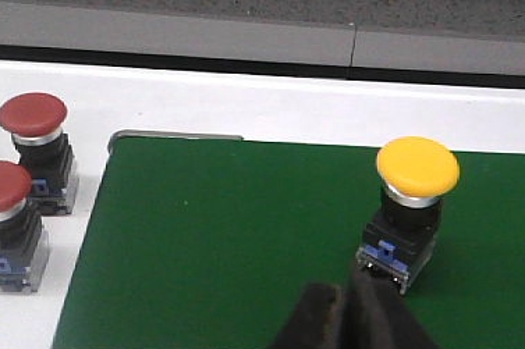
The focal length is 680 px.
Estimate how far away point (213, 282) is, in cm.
34.5
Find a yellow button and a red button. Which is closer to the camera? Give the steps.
Yellow button: at (417, 166), depth ≈ 31.5 cm
Red button: at (29, 116), depth ≈ 41.2 cm
Comparison: 31.5 < 41.2
Closer: yellow button
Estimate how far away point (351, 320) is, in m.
0.100
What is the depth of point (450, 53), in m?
0.600
